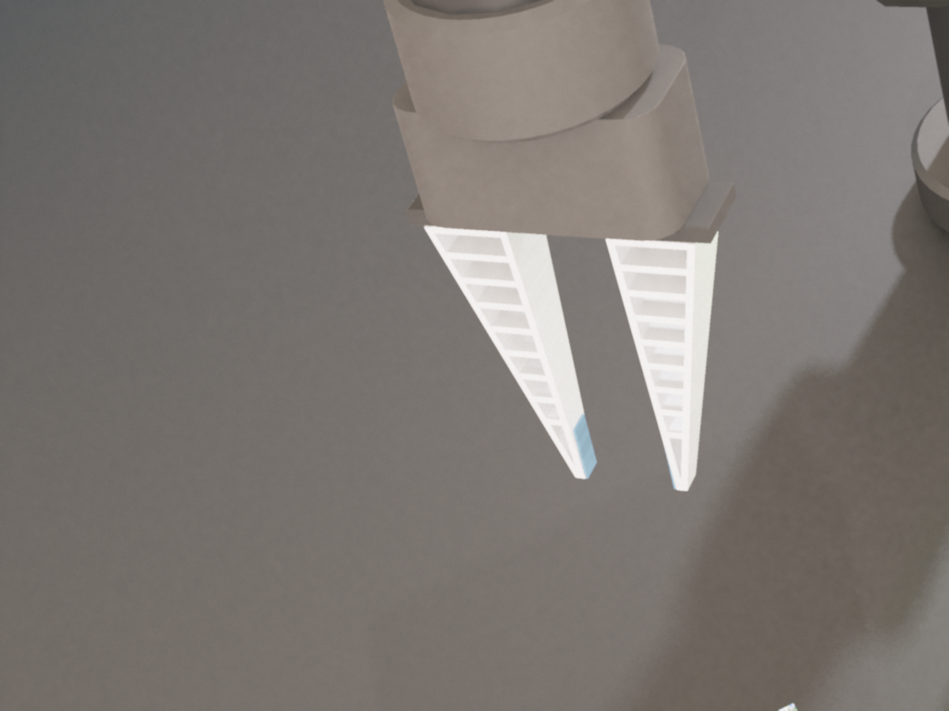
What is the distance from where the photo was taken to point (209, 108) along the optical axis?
1.403 metres

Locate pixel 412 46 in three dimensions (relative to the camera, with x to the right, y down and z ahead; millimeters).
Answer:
(-17, -86, 585)

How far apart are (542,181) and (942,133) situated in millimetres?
569

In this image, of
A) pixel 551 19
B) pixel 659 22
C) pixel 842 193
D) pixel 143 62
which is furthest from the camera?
pixel 143 62

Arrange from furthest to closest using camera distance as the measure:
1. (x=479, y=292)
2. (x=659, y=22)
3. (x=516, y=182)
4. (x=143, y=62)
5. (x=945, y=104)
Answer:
(x=143, y=62), (x=659, y=22), (x=945, y=104), (x=479, y=292), (x=516, y=182)

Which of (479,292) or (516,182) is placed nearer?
(516,182)

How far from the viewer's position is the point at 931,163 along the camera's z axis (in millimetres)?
1118

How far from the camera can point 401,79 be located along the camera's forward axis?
136.1cm

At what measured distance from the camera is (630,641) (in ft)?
3.333

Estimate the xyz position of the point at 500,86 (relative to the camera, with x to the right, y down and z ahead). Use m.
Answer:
(0.007, -0.073, 0.577)

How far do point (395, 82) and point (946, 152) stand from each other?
1.285 ft

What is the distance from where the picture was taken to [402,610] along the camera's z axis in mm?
1071

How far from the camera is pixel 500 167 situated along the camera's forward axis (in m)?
0.617

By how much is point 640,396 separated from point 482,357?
0.334ft

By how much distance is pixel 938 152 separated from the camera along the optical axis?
44.16 inches

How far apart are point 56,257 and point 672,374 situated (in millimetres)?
755

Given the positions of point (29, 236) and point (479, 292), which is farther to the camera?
point (29, 236)

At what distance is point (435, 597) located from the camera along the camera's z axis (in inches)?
42.13

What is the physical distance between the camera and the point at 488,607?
1.056 metres

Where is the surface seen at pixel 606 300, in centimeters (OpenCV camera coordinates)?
(7.3, -3.1, 117.3)

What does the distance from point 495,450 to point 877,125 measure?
0.294 meters

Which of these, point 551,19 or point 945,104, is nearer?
point 551,19
